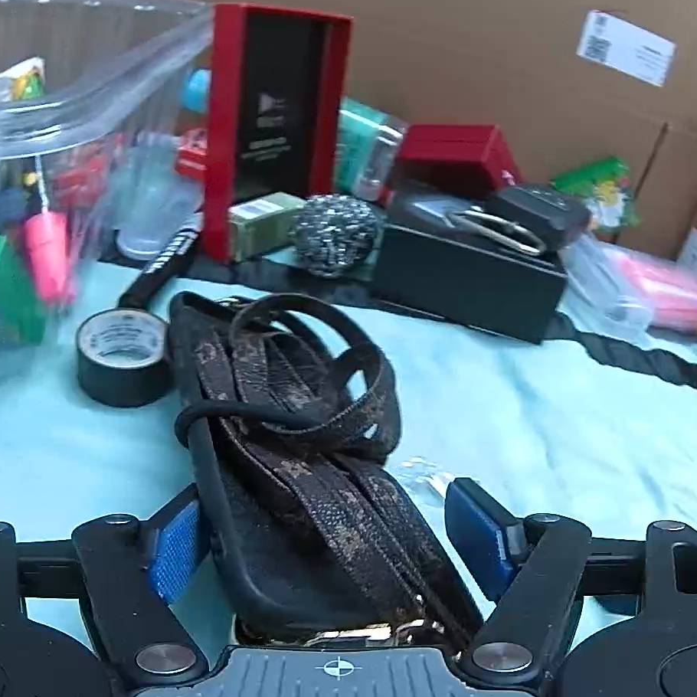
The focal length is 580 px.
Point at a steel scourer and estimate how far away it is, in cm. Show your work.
Location: (339, 235)
Endpoints: (326, 278), (346, 195)
Span in the image = √((346 − 326)² + (278 − 195)²) = 85 px
Real span ≈ 4.5 cm
Distance from the camera = focal length × real span / span in the image = 580 × 4.5 / 85 = 30.7 cm
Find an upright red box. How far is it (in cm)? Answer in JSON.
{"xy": [271, 128], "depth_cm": 30.3}
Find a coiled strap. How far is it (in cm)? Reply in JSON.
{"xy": [303, 449], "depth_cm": 14.8}
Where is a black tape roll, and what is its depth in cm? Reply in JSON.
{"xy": [121, 357], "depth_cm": 20.2}
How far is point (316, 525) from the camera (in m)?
0.12
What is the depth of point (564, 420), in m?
0.26
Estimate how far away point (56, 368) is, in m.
0.21
